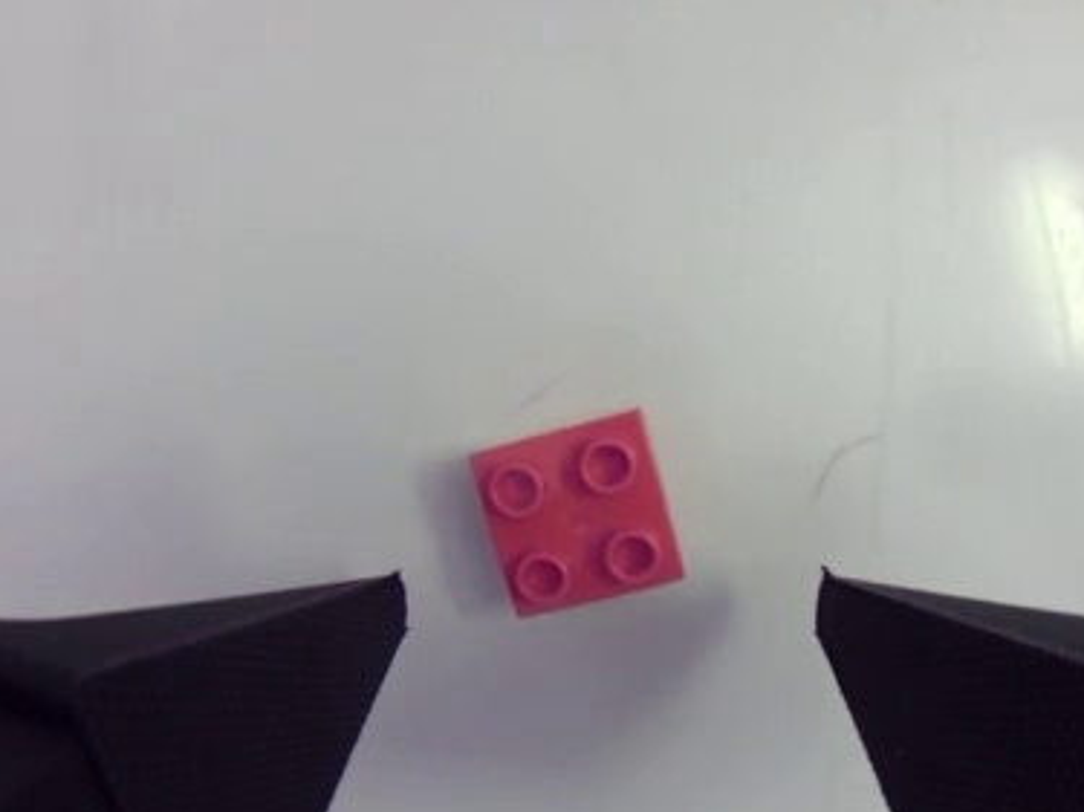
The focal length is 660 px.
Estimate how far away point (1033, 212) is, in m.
0.125
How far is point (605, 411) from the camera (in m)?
0.132
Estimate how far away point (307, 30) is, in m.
0.131
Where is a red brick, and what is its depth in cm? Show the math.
Position in the image: (576, 515)
Opposite edges: (491, 539), (663, 492)
Size in pixels = sqrt((663 - 491)^2 + (539 - 492)^2) = 178 px
Physical size ≈ 3.3 cm
Depth = focal length * physical size / size in pixels = 660 * 3.3 / 178 = 12.2 cm
